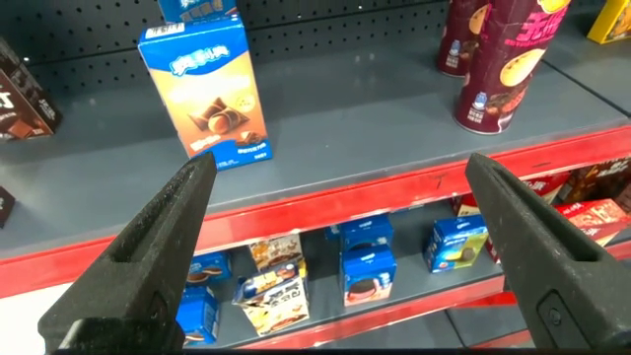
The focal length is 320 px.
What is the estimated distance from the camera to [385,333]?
1.000 meters

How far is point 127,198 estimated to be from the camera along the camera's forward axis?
0.341 m

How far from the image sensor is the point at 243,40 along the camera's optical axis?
27.1 centimetres

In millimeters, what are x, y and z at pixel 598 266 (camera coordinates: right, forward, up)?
(66, 75, -19)

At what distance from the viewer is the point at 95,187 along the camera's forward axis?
0.356m

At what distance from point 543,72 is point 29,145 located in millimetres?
723

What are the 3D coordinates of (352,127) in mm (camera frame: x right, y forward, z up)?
(44, 406, 70)

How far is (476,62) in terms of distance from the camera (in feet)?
1.143

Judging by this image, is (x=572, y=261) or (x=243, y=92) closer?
(x=572, y=261)

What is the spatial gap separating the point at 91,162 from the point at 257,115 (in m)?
0.227

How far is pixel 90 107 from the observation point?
1.538 ft

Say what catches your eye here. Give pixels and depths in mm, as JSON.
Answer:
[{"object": "blue box", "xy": [202, 89], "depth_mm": 288}]

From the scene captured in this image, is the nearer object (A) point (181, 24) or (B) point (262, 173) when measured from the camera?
(A) point (181, 24)

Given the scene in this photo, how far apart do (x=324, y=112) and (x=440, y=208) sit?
52.8cm

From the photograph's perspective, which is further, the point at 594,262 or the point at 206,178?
the point at 206,178

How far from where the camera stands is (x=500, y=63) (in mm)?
327

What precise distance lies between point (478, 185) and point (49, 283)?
15.88 inches

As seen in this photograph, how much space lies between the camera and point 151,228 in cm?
8.7
